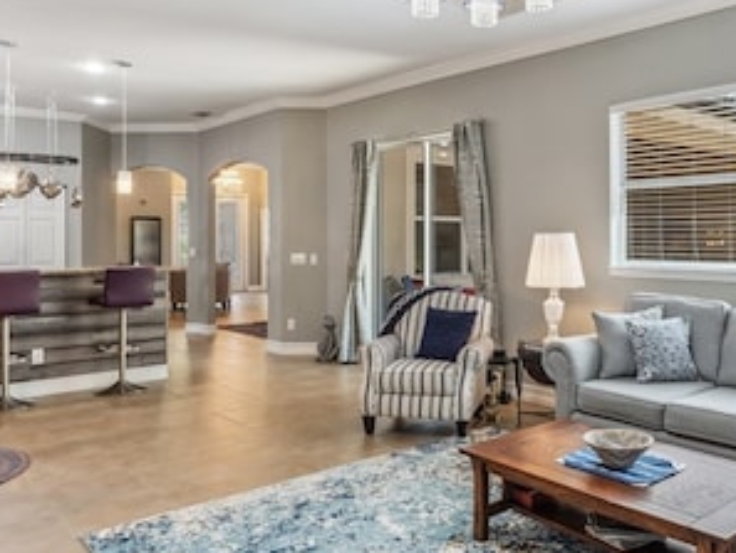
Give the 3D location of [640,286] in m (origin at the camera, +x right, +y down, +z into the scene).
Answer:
(1.96, 0.07, 4.95)

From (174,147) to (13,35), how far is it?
4502 millimetres

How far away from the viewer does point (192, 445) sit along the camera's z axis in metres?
4.95

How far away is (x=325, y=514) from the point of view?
362 cm

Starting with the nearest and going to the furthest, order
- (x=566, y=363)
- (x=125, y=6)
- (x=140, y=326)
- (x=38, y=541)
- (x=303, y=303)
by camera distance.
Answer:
1. (x=38, y=541)
2. (x=566, y=363)
3. (x=125, y=6)
4. (x=140, y=326)
5. (x=303, y=303)

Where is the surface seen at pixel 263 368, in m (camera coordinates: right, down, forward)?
(-0.99, 0.91, 7.67)

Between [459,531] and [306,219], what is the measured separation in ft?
18.5

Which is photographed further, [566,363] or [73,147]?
[73,147]

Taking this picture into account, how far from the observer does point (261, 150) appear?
9017mm

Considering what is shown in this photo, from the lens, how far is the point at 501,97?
6.00m

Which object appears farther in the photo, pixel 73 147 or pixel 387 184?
pixel 73 147

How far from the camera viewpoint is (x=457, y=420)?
478 cm

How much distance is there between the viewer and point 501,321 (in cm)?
605

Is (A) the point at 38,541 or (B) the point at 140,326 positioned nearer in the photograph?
(A) the point at 38,541

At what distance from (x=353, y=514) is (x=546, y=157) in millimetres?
3273

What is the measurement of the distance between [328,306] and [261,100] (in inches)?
99.1

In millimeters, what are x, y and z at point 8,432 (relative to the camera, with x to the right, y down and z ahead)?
(-2369, 1039, 5460)

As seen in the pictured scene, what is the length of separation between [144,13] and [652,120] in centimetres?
367

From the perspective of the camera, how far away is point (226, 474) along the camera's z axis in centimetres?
433

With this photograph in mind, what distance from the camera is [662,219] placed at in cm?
492

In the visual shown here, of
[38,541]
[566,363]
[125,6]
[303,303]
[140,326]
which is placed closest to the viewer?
[38,541]

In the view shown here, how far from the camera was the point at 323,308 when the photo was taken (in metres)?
8.59

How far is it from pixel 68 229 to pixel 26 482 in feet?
20.8
